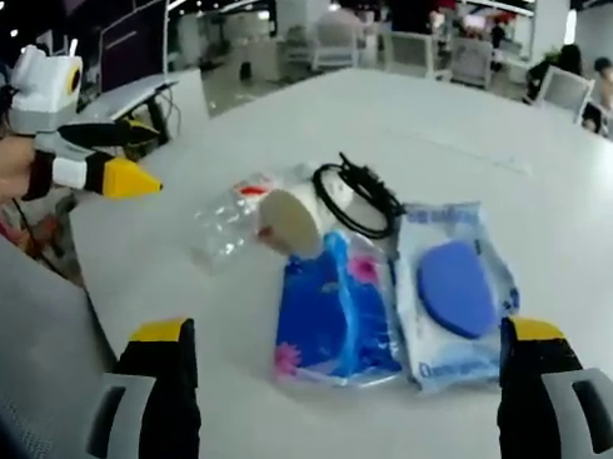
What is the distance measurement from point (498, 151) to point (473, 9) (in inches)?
211.92

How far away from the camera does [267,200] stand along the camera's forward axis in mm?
275

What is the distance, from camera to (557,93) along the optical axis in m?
1.07

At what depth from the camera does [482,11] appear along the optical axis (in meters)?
2.85

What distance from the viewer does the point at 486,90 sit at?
2.03 meters

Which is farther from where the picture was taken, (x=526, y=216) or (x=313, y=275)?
(x=526, y=216)

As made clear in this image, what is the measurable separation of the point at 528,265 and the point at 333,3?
5.72 metres

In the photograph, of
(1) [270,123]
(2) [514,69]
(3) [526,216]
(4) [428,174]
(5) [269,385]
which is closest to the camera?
(5) [269,385]

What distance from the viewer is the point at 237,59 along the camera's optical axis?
419.4cm

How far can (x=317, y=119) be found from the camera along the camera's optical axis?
56.0cm

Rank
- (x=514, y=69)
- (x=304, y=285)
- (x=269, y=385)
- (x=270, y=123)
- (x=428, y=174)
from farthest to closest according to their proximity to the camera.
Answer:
(x=514, y=69) → (x=270, y=123) → (x=428, y=174) → (x=304, y=285) → (x=269, y=385)

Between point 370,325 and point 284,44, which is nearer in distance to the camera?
point 370,325

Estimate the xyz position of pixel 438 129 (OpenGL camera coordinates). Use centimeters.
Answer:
(27.5, 21.0, -48.1)

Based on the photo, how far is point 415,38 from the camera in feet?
5.48

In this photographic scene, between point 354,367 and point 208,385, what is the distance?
4.90 inches

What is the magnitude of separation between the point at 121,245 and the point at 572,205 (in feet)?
2.31

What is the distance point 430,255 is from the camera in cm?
23.9

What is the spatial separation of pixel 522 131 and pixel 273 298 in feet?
2.23

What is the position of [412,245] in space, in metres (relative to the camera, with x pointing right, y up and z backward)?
(0.108, -0.018, -0.258)

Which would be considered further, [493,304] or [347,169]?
[347,169]

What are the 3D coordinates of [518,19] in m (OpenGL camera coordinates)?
(3.739, 3.841, -2.469)

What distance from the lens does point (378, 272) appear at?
0.812ft

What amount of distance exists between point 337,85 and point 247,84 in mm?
3911
